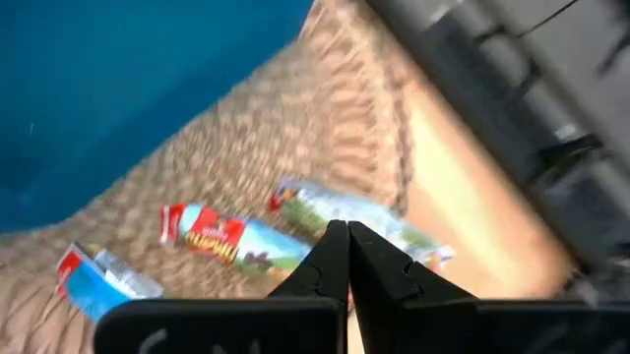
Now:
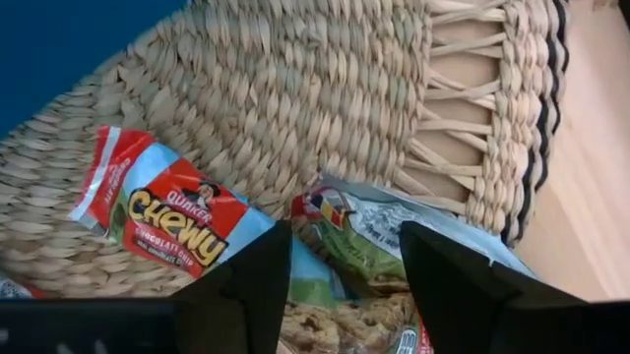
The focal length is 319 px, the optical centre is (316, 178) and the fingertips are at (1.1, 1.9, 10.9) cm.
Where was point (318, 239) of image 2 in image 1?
[285, 215]
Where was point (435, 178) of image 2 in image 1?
[350, 182]
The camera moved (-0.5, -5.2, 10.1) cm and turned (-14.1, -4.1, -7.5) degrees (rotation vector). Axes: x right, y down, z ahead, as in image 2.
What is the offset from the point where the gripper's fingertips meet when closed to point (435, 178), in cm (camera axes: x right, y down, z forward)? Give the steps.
In image 1: (350, 182)
Lens distortion: small
Corrected for the turn = (350, 182) rotated by (14.1, 4.1, 7.5) degrees = (379, 108)
Disparity in y = 108 − 178 = -70 px
Pixels from centre = 108 − 178 = -70 px
Depth = (focal length × move down − pixels from centre × move ahead) ÷ disparity = (319 × (-5.2) − (-70) × 10.1) ÷ (-70) = (-1658.8 − (-707)) ÷ (-70) = -951.8 ÷ (-70) = 13.6 cm
Right of the camera = (x − centre x) × depth ÷ focal length = (435 − 316) × 13.6 ÷ 319 = 5.1 cm
Down from the camera = (y − centre y) × depth ÷ focal length = (178 − 178) × 13.6 ÷ 319 = 0.0 cm
From the fingertips = (right, down, depth) − fingertips = (5.1, 0.0, 13.6) − (1.1, 1.9, 10.9) = (4.0, -1.9, 2.7) cm
Between the fingers? no
